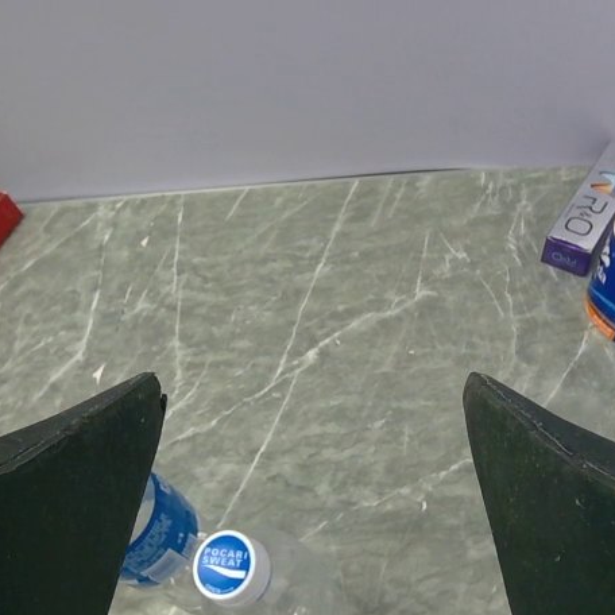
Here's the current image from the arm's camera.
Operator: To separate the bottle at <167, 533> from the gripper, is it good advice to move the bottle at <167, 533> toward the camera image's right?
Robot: No.
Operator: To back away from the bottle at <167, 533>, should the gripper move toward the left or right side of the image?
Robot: Right.
